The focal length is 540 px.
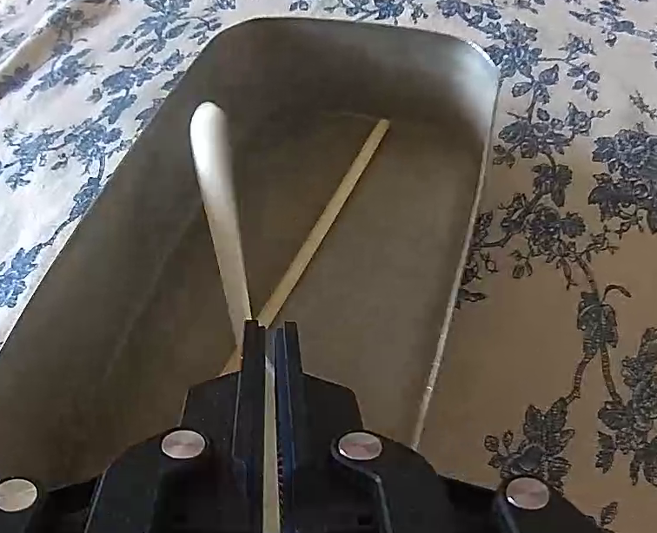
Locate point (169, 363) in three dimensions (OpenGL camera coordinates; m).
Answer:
(-0.059, -0.038, -0.195)

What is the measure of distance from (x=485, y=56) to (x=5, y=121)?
290 mm

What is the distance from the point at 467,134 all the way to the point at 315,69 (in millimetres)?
75

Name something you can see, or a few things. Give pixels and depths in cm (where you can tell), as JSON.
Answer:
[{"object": "white spoon", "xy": [223, 222]}, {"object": "metal tray", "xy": [471, 177], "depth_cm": 22.4}]

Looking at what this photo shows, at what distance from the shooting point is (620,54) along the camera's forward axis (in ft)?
0.869

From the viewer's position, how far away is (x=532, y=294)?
0.643ft

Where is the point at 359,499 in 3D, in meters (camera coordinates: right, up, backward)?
(0.005, -0.036, -0.077)

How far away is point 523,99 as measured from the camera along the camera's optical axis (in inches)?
9.88

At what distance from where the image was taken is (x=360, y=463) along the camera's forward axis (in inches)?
3.16

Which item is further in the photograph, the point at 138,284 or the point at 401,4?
the point at 401,4

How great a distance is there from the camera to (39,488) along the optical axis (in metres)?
0.068

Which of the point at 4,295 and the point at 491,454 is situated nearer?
the point at 491,454

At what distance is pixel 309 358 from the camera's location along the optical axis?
0.192 metres

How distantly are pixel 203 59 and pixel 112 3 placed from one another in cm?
21.8

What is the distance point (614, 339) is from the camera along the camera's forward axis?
0.182 metres

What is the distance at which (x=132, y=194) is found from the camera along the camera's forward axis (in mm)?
186

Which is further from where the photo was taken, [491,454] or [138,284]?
[138,284]

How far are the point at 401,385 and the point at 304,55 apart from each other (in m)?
0.148
